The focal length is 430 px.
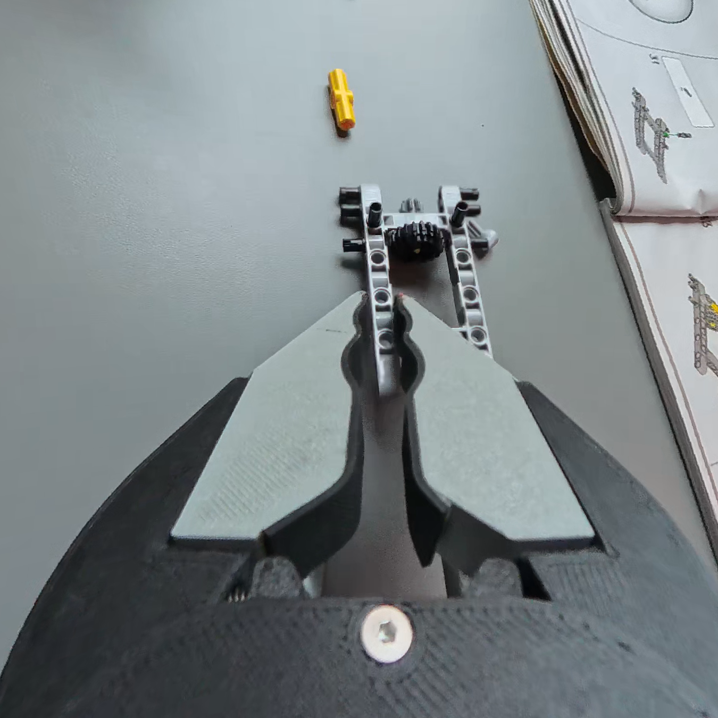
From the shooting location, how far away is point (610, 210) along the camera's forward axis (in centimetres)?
20.6

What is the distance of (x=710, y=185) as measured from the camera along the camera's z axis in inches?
8.63

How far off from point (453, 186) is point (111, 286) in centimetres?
13.1

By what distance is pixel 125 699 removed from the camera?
0.157 ft

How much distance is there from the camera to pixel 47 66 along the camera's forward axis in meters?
0.148

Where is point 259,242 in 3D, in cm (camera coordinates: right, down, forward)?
(-3.5, -4.3, 15.6)

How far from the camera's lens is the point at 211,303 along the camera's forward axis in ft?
0.483

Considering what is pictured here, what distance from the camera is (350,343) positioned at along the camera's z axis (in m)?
0.109

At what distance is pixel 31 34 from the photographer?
0.486ft

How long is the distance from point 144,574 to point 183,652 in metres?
0.016

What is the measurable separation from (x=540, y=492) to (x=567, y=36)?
0.859ft

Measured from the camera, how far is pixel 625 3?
0.823 ft

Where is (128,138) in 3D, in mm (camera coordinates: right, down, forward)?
(-79, -77, 150)

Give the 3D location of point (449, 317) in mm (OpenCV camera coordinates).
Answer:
(38, -18, 173)

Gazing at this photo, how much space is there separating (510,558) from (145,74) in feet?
0.627

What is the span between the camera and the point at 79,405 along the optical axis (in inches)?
5.16
